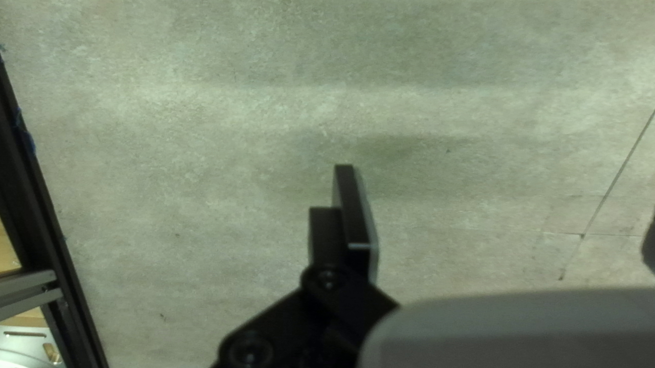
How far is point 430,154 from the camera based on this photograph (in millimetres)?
279

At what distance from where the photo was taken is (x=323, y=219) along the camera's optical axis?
5.31 inches

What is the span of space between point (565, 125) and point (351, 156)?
10.5cm

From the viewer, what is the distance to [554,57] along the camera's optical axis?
24.4cm

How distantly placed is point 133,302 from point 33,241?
0.300 feet

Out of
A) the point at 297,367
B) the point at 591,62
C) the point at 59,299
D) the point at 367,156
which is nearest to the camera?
the point at 297,367

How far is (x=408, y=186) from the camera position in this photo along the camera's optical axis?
0.294 metres

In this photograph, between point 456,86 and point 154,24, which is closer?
point 154,24

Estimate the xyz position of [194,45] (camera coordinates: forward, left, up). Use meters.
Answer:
(0.233, 0.060, 0.062)

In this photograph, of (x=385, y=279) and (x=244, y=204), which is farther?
(x=385, y=279)

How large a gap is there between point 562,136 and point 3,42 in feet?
0.885

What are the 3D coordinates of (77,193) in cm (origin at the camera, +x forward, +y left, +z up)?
(29.0, 14.1, -0.5)

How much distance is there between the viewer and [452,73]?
0.247 meters

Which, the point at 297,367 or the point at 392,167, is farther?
the point at 392,167

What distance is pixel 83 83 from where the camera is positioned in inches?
9.58

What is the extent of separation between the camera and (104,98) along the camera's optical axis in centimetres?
24.9

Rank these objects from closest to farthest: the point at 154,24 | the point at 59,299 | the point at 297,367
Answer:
the point at 297,367
the point at 154,24
the point at 59,299

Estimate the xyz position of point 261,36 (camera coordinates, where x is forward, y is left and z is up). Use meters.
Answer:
(0.231, 0.029, 0.065)

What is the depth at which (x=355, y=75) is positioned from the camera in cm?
24.7

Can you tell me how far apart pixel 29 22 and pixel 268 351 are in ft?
0.659

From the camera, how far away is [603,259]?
0.338 meters

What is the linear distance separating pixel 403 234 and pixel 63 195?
19.8cm

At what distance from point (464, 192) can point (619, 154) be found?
0.078 meters
